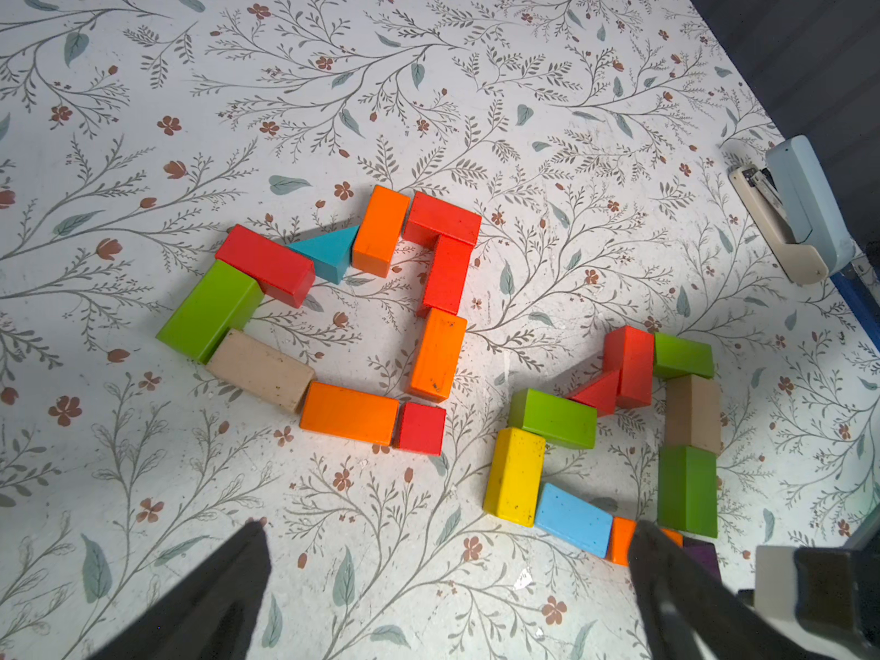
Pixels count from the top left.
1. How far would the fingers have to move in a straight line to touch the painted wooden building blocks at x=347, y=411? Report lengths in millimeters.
About 161 millimeters.
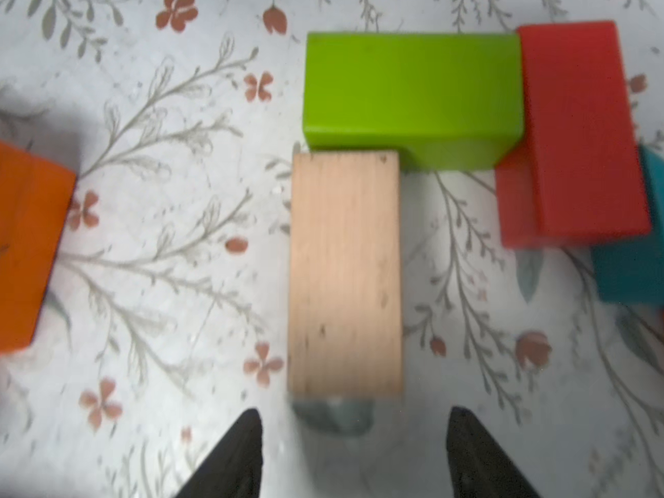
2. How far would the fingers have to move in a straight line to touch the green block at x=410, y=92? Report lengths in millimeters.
About 88 millimeters.
